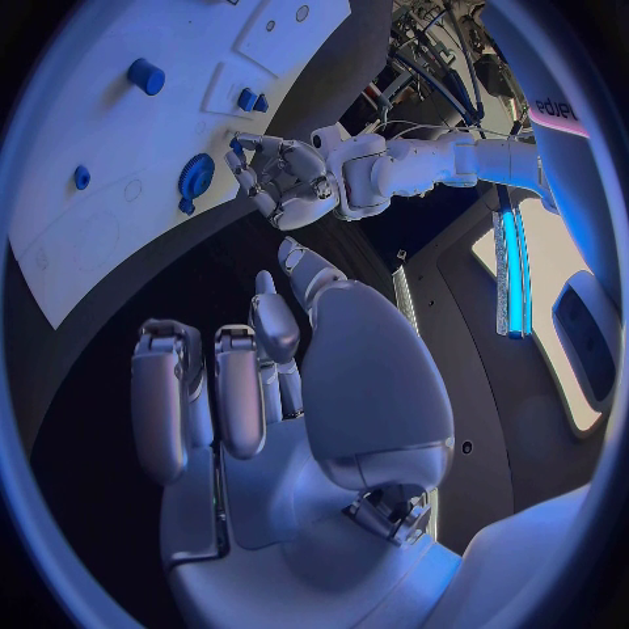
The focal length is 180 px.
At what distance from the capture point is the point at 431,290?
6.483 feet

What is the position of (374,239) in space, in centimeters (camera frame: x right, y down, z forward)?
(104.7, -96.8, 265.9)

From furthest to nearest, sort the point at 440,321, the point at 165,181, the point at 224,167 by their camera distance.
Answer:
the point at 440,321 > the point at 224,167 > the point at 165,181

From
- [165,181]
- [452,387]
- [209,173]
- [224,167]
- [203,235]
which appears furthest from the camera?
[452,387]

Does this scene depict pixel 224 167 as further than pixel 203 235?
No

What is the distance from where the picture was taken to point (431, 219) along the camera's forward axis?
225.8cm

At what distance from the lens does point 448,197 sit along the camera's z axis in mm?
2001

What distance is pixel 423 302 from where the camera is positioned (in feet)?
6.57

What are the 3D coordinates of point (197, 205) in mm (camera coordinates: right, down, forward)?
(-207, -160, 263)

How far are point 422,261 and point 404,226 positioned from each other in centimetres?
53.5

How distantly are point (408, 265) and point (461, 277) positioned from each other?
1088 millimetres

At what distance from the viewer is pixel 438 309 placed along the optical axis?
68.84 inches

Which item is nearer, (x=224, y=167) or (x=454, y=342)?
(x=224, y=167)

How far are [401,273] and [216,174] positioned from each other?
9.903ft

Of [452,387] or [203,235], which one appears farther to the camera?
[452,387]

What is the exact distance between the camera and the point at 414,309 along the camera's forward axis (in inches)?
81.95

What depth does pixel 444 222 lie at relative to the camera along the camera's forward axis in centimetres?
220.5

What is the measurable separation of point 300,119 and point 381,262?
104.75 inches

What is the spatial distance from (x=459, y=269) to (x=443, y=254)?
421 mm

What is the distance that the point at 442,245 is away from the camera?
2.15 m

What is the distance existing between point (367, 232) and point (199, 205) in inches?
108.13

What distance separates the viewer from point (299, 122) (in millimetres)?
345

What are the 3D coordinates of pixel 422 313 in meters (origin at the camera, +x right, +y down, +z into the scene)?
(1.409, 0.004, 1.938)
